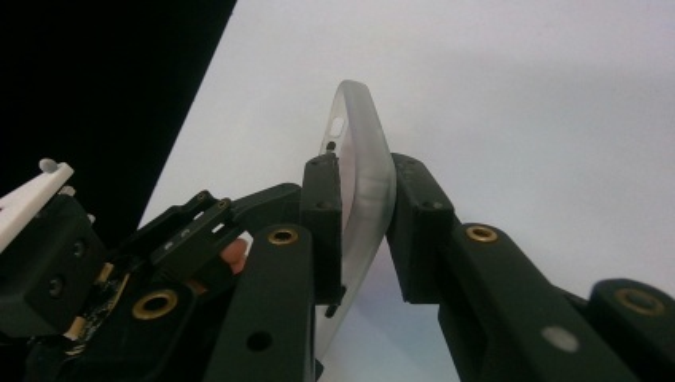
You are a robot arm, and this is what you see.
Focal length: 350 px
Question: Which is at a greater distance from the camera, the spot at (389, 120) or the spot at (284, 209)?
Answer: The spot at (389, 120)

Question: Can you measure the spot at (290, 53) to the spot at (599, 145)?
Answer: About 28.2 cm

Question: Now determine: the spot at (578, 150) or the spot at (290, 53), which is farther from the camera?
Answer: The spot at (290, 53)

